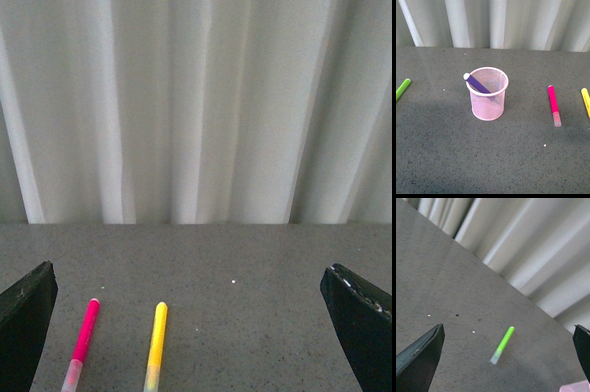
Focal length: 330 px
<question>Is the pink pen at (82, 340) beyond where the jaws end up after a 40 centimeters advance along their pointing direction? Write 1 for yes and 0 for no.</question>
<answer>0</answer>
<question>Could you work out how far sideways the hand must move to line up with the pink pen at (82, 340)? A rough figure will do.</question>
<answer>Approximately 10 centimeters left.</answer>
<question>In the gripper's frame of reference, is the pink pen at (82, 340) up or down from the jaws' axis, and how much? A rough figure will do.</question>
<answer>28 centimeters down relative to the gripper axis.</answer>
